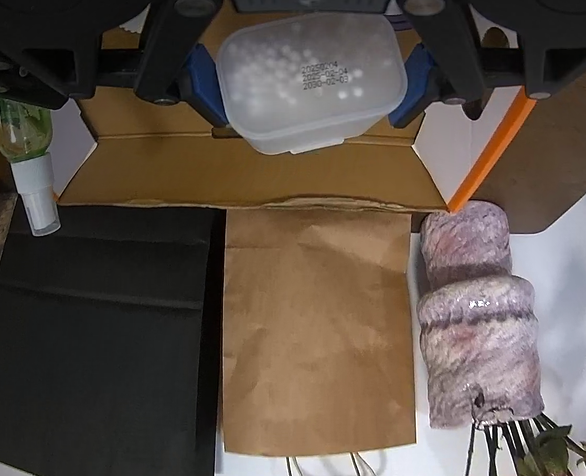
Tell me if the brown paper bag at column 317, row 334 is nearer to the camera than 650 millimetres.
Yes.
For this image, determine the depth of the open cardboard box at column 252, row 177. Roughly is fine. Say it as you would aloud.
Three hundred millimetres.
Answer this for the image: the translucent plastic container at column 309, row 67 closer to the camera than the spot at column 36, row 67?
No.
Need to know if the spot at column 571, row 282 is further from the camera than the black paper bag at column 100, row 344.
Yes.
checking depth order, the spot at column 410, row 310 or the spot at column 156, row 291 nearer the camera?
The spot at column 156, row 291.
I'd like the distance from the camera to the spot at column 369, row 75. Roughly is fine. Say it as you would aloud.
One hundred ten millimetres.
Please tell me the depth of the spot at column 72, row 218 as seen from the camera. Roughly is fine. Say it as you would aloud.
Three hundred eighty-three millimetres.
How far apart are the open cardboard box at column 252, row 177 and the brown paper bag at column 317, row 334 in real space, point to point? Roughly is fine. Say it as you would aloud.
One hundred eighty millimetres.
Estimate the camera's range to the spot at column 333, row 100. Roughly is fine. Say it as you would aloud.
One hundred sixteen millimetres.
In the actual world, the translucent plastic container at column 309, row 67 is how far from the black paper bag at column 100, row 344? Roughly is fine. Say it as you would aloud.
Three hundred thirty-six millimetres.
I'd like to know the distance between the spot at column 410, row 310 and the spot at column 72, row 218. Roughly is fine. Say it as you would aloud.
Three hundred ninety-two millimetres.
